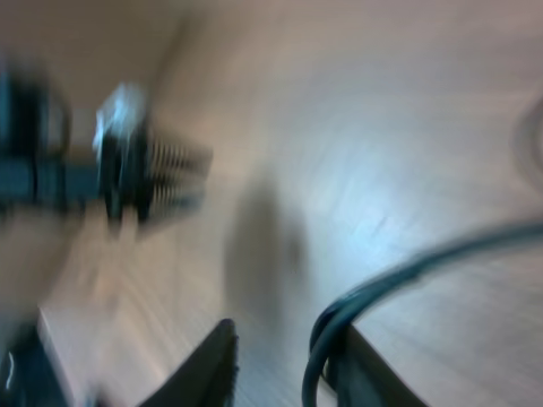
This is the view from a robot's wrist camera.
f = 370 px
[INFO] further back: point column 388, row 72 or point column 432, row 269: point column 388, row 72
[INFO] depth of point column 497, row 267 (centimeters): 25.0
[INFO] distance from camera to point column 225, row 83 (centimeters): 60.6
[INFO] which nearer point column 24, row 159 vs point column 204, row 79: point column 24, row 159
[INFO] point column 286, row 136 z-depth (centimeters): 45.5
[INFO] 3D dist point column 286, row 136 to point column 225, row 83 (centimeters): 21.2
